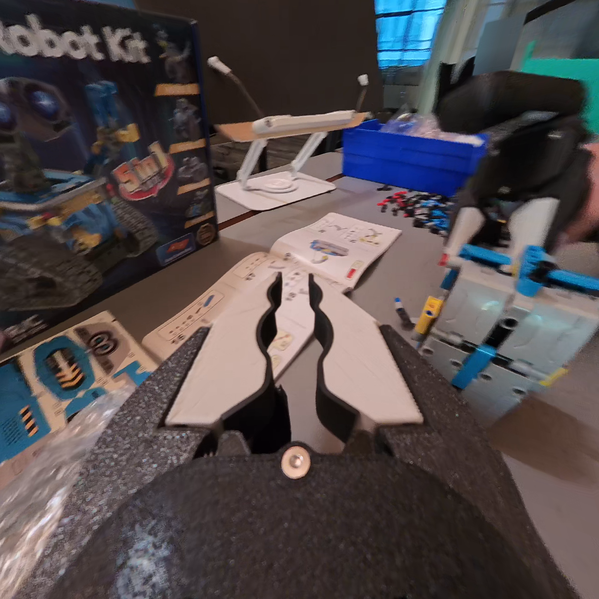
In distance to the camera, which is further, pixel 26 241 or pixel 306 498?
pixel 26 241

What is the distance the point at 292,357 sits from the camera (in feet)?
0.72

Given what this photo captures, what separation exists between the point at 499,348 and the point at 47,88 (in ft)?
1.07

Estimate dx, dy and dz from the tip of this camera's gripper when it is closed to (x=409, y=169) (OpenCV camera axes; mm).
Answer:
(240, -269, 395)

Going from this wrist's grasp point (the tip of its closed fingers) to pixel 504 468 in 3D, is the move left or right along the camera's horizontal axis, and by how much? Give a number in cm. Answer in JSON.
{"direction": "right", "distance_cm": 4.4}

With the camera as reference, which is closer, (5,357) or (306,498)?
(306,498)

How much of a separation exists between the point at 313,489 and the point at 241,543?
0.01 meters

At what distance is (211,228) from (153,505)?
35.5cm

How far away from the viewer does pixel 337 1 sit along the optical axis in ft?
1.34

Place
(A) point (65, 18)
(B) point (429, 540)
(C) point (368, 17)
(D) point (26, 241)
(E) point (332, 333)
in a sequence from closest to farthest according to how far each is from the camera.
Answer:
(B) point (429, 540), (E) point (332, 333), (A) point (65, 18), (D) point (26, 241), (C) point (368, 17)

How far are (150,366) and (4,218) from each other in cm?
14.9

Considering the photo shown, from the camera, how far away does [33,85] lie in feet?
0.55

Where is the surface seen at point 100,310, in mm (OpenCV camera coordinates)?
(-206, 11, 261)

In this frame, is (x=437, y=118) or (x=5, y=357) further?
(x=5, y=357)

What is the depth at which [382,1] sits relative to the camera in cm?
475.7

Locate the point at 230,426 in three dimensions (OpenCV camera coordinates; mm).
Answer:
(-17, 32, 64)

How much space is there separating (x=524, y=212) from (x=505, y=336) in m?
0.13

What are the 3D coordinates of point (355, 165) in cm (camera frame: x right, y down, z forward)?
(13.6, -32.5, 61.1)

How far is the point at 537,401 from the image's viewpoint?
0.20 meters

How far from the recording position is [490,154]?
232mm

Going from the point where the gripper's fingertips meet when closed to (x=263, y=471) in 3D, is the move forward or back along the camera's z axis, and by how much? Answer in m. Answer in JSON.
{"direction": "back", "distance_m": 0.103}

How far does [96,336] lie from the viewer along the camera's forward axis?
235 mm

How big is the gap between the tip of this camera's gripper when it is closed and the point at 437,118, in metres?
0.17

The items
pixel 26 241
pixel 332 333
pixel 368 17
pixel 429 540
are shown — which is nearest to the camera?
pixel 429 540

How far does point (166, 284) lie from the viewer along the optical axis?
295 mm

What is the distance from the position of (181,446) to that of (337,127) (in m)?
0.54

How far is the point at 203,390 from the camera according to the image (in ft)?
0.23
